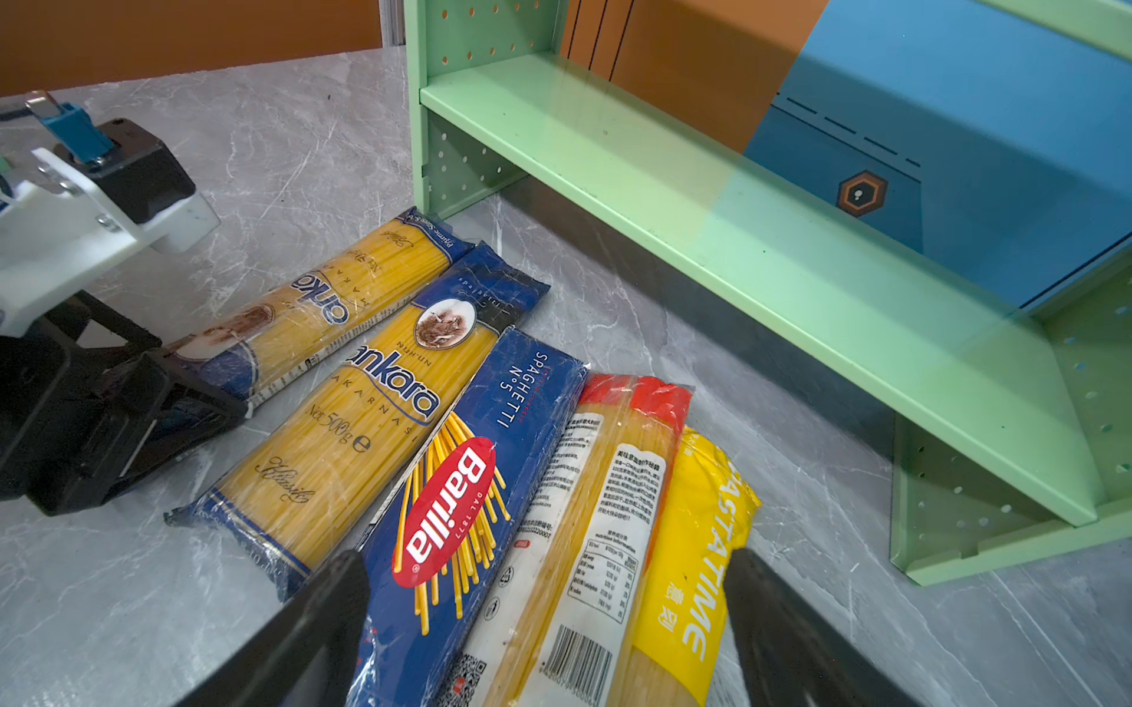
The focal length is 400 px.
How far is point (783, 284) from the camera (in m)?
0.264
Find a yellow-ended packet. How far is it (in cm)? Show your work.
Pixel: (705, 520)
Endpoints: (665, 669), (724, 453)
Span in pixels = sqrt((724 - 665)^2 + (669 - 453)^2) = 224 px
True span ≈ 13.9 cm
Depth = focal length * true span / span in pixels = 400 * 13.9 / 224 = 24.8 cm
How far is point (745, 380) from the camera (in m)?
0.384
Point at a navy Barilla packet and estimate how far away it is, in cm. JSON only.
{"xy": [478, 466], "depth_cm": 23.3}
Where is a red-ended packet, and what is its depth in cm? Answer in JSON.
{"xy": [618, 489], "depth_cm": 23.6}
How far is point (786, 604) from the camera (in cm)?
7.4
